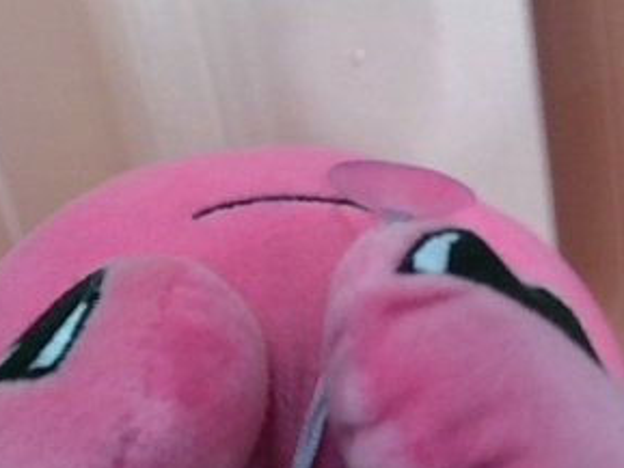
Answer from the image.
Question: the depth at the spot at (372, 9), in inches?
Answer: 12.9 inches

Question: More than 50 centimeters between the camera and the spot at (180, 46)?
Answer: no

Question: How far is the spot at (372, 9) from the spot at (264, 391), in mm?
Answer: 234 millimeters

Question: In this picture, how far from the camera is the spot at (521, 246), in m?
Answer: 0.156 meters

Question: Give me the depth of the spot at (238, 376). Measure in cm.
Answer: 11.6 centimeters

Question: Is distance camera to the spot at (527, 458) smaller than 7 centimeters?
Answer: no

